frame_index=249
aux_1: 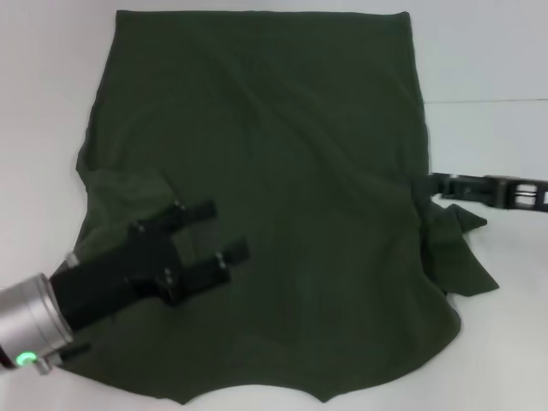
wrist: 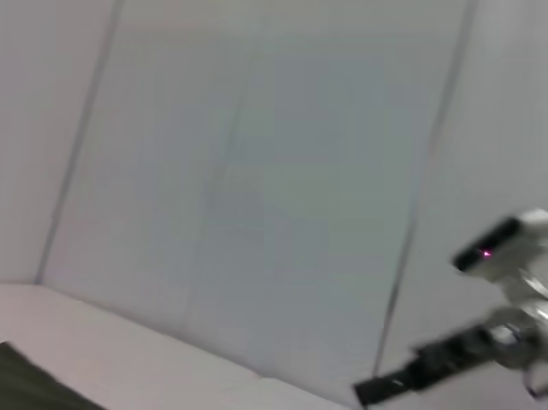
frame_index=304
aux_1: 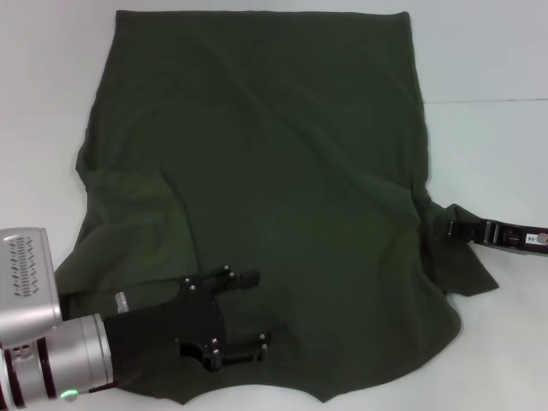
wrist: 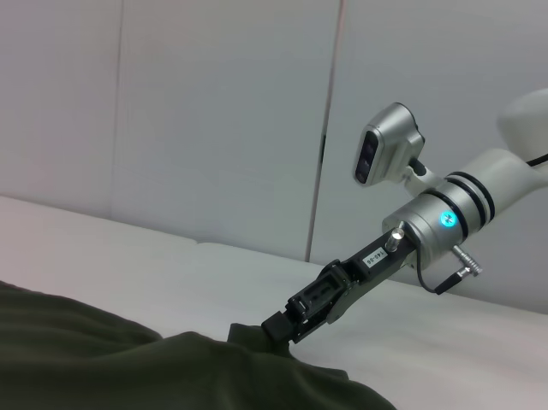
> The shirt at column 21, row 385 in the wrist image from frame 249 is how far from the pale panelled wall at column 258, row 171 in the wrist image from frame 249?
Approximately 55.3 centimetres.
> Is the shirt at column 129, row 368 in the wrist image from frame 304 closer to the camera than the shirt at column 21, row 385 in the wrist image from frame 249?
Yes.
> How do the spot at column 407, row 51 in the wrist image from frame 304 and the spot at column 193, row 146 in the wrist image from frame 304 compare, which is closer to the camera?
The spot at column 407, row 51 in the wrist image from frame 304.
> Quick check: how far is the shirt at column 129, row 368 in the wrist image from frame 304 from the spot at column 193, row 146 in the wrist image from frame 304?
Approximately 55.2 centimetres.
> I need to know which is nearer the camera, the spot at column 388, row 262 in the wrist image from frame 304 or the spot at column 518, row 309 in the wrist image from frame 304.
The spot at column 388, row 262 in the wrist image from frame 304.
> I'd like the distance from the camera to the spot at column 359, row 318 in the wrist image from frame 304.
Approximately 61.6 centimetres.
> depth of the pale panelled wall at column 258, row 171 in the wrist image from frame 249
Approximately 100.1 centimetres.
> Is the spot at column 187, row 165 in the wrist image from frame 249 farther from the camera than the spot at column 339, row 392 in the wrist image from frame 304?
Yes.
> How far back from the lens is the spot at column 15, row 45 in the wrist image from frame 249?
Approximately 101.2 centimetres.
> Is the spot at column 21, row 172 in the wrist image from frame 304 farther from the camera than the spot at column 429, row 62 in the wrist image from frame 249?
Yes.
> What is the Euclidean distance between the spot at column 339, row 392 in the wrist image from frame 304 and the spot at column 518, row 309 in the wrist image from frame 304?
Approximately 44.5 centimetres.
